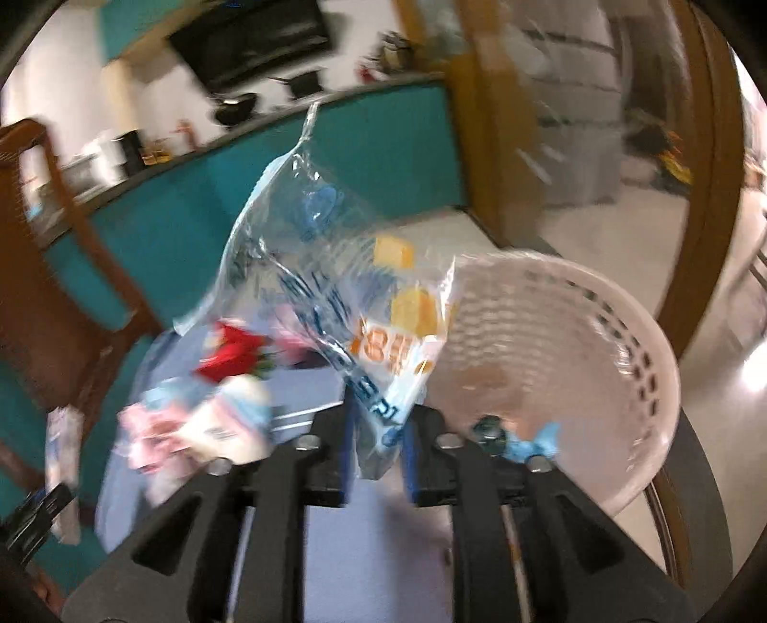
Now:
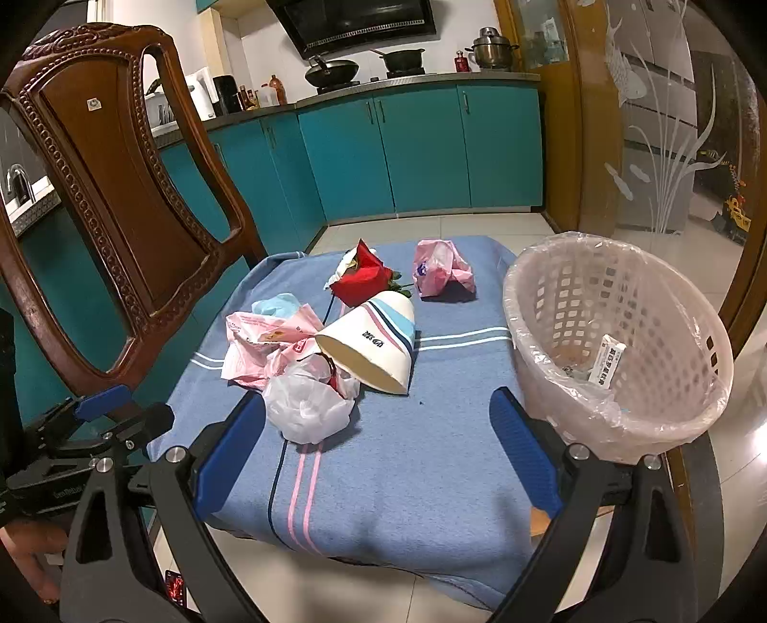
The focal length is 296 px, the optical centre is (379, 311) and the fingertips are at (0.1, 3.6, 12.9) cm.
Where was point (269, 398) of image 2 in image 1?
[148, 496]
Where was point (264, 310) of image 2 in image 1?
[151, 402]
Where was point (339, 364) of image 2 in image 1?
[197, 459]
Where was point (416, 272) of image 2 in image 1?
[284, 337]
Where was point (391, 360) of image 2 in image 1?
[239, 449]
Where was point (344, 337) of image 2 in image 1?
[194, 435]
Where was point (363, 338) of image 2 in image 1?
[209, 435]
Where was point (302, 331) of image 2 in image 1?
[176, 423]
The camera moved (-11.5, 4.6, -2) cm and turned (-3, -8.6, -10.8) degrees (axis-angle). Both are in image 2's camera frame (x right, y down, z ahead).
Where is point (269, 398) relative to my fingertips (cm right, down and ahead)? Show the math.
In image 1: (148, 496)
Lens distortion: too large to triangulate
Depth by eye: about 22.6 cm
Right of the camera: about -9.2 cm
Down from the camera: about 7.2 cm
From the fingertips = (right, down, depth) - fingertips = (-9.2, 7.2, 22.6) - (0.1, 3.6, 12.9) = (-9.3, 3.6, 9.7) cm
Between the fingers? no
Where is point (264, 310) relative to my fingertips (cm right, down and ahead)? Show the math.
In image 1: (151, 402)
Lens distortion: too large to triangulate
Depth by eye: about 32.2 cm
Right of the camera: about -13.2 cm
Down from the camera: about -0.1 cm
From the fingertips = (right, down, depth) - fingertips = (-13.2, -0.1, 32.2) - (0.1, 3.6, 12.9) = (-13.3, -3.7, 19.3) cm
Between the fingers? no
